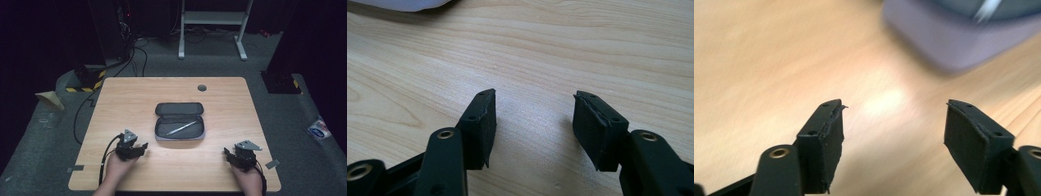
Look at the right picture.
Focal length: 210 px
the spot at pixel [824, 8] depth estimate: 19.2 centimetres
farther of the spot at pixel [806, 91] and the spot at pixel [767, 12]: The spot at pixel [767, 12]
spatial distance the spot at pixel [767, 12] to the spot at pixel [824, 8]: 5.1 centimetres
